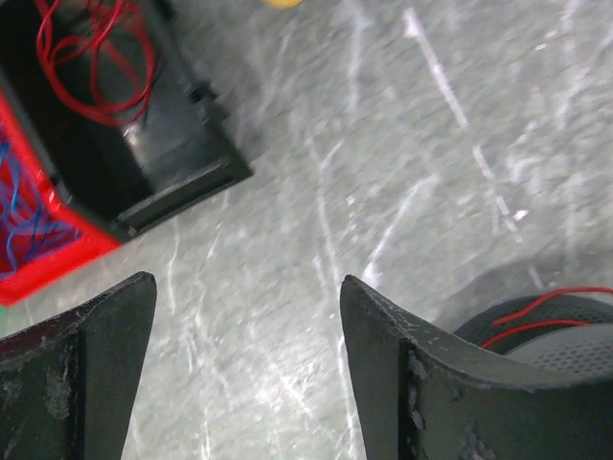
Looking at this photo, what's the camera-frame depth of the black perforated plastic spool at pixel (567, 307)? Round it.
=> Approximately 0.32m
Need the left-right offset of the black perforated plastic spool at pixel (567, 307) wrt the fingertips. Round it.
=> Right 0.24m
